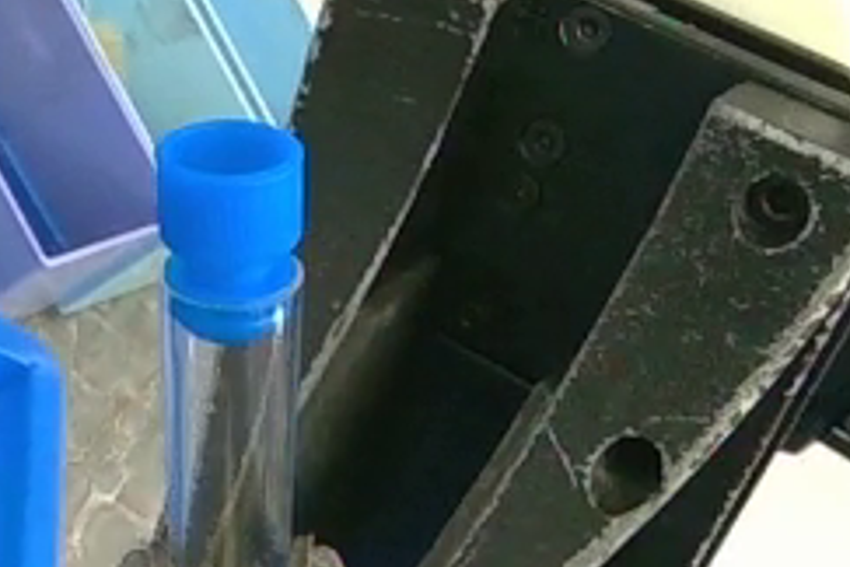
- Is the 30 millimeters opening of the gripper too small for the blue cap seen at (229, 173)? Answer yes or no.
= no
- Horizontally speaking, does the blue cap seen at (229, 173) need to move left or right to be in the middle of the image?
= right
